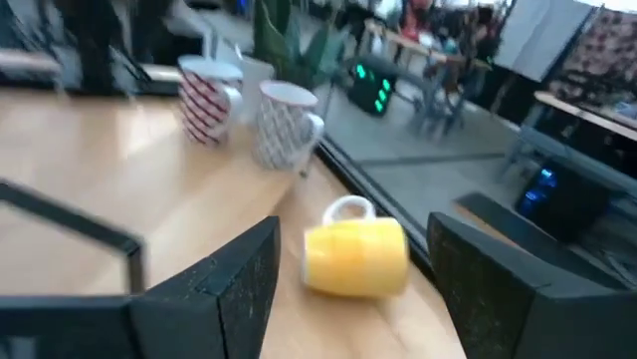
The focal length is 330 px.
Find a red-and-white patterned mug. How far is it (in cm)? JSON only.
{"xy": [211, 78], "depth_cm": 40.8}
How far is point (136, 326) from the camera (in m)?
0.038
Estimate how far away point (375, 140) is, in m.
2.814
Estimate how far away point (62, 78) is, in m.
0.576
